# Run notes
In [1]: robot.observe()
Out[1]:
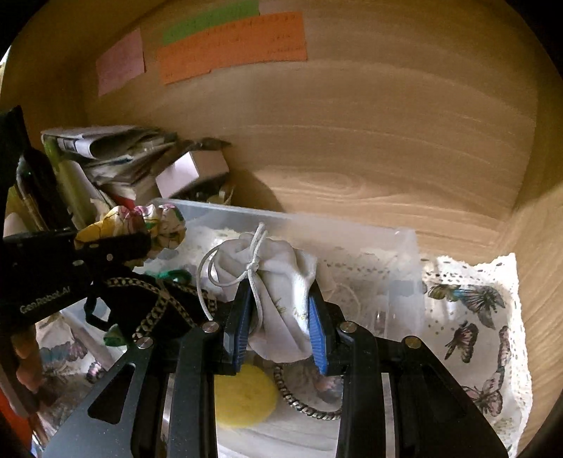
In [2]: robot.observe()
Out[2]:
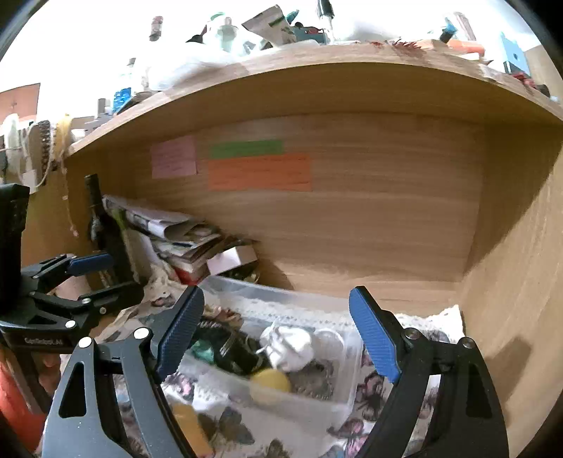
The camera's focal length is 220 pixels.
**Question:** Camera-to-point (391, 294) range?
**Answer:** 37.8 centimeters

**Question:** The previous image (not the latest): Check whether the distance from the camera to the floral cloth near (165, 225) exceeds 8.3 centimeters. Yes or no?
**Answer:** yes

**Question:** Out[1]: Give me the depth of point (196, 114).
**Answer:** 25.1 centimeters

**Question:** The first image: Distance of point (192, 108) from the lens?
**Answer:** 24.6 centimeters

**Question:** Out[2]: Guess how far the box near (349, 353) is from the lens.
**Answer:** 26.8 centimeters

